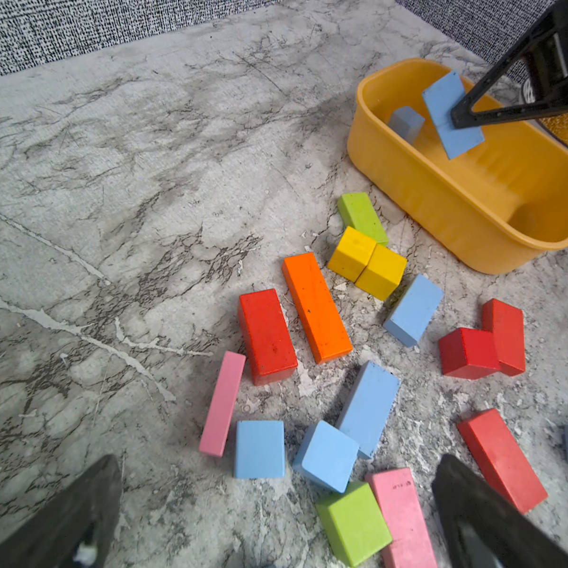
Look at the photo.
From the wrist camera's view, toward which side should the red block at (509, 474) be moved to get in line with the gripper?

Left

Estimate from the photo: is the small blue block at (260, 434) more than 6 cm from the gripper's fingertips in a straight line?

Yes

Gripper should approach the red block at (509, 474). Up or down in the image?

Down

